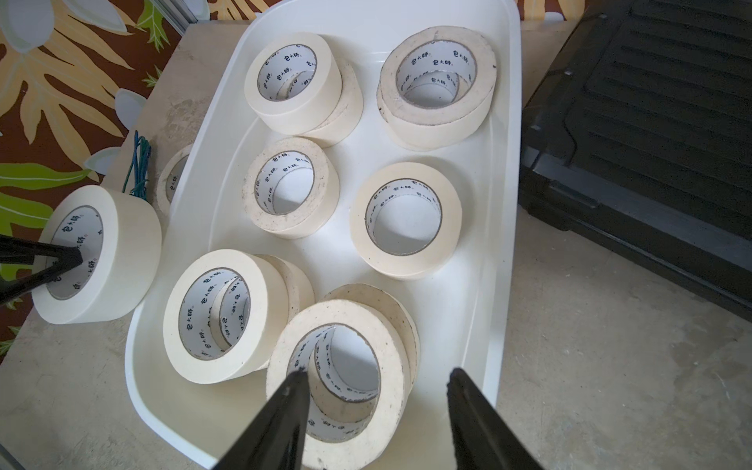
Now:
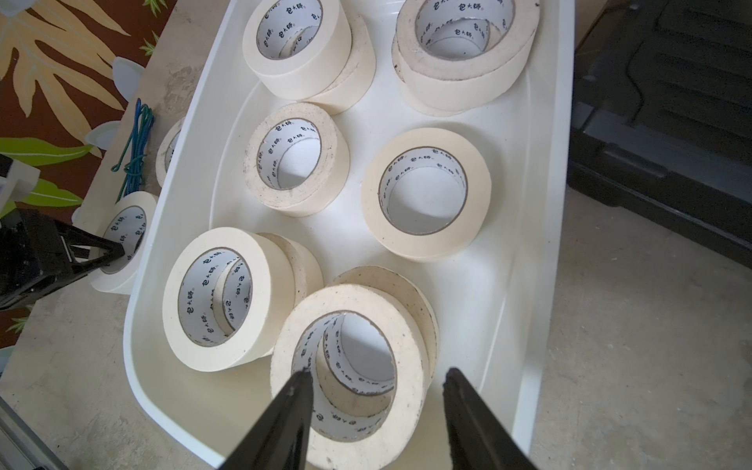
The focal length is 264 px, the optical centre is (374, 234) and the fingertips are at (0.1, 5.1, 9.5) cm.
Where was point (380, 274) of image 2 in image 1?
[366, 290]
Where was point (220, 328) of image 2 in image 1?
[216, 343]
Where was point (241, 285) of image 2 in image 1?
[236, 303]
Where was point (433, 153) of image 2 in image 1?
[413, 184]
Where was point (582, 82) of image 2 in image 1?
[530, 130]
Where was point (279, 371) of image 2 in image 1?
[274, 380]
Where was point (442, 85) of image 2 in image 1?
[418, 128]
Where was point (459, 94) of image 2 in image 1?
[434, 134]
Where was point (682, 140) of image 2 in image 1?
[606, 179]
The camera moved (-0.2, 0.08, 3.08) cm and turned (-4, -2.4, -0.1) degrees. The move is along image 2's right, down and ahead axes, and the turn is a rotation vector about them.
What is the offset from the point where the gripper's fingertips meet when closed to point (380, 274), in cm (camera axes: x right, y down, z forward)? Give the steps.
Match in image 1: (366, 290)
Lens distortion: small
With the camera's turn undone = (366, 290) rotated by (4, 2.4, 0.1) degrees = (377, 271)
Parallax in x = 377 - 380 = -3 px, too small to triangulate
Depth by eye ≈ 23.3 cm
Right of the camera ≈ 0.5 cm
Down from the camera ≈ 3.3 cm
Offset = (right, down, depth) - fingertips = (0.5, 3.3, 23.3) - (0.1, 5.1, 9.5) = (0.4, -1.8, 13.8) cm
Between the fingers? no
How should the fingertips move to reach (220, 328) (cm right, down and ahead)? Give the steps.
Match in image 1: (216, 343)
Lens distortion: small
With the camera's turn undone = (216, 343) rotated by (4, 2.4, 0.1) degrees = (234, 320)
Parallax in x = 234 - 220 = 14 px
Pixels from centre = 234 - 374 = -140 px
Depth = (focal length · move right - pixels from centre · move ahead) / parallax = (264 · (-0.2) - (-140) · 3.08) / 14 = (-52.8 - (-431.2)) / 14 = 378.4 / 14 = 27.0 cm
Right of the camera ≈ -15.7 cm
Down from the camera ≈ 8.9 cm
Offset = (right, down, depth) - fingertips = (-15.7, 8.9, 27.0) - (0.1, 5.1, 9.5) = (-15.8, 3.8, 17.5) cm
Between the fingers? no
